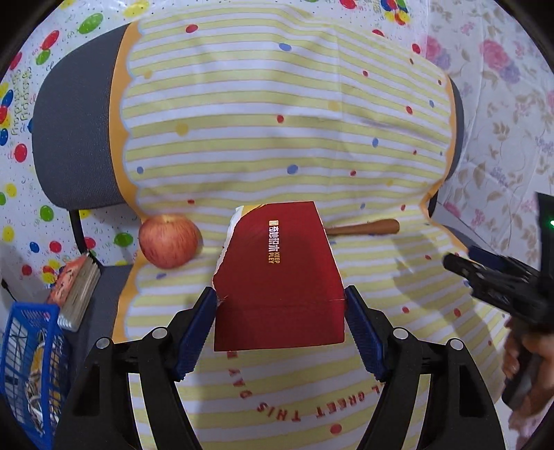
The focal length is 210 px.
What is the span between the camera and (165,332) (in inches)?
2.73

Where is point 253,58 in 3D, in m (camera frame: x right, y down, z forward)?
(-0.027, -0.196, 0.175)

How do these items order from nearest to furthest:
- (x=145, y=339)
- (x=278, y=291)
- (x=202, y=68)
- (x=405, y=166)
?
(x=145, y=339) < (x=278, y=291) < (x=202, y=68) < (x=405, y=166)

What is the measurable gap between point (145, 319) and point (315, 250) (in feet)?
0.65

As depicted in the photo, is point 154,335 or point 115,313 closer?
point 154,335

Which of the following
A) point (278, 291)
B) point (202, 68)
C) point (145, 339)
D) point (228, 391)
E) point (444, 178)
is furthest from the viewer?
point (444, 178)

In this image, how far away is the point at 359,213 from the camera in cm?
36.1

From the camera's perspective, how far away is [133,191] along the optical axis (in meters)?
0.23

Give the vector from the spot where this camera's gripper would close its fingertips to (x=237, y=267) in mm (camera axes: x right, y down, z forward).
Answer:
(-27, -14, 7)

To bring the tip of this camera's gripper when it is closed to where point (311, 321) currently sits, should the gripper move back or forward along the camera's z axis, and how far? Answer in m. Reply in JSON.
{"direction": "back", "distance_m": 0.026}

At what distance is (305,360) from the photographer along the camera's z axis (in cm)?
16.3

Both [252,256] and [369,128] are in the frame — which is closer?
[252,256]

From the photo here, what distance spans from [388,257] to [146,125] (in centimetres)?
36.8

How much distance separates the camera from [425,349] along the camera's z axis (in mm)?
62

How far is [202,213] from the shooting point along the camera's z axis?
0.28 m

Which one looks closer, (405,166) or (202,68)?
(202,68)

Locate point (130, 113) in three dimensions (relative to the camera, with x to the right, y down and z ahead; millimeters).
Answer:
(-173, -143, 172)

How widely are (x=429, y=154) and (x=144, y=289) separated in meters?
0.50

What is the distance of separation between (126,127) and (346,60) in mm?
290

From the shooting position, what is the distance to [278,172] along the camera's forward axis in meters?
0.26

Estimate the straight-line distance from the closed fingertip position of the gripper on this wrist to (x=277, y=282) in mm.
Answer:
9

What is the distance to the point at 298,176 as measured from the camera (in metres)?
0.28

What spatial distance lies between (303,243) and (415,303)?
0.19m

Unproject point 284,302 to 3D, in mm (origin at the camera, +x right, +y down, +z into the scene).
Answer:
(3, 36, 113)

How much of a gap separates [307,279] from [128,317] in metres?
0.21

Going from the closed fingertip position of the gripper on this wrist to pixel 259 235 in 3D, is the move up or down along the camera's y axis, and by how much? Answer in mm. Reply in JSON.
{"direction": "up", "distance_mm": 35}

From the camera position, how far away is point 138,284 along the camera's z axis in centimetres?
22.5
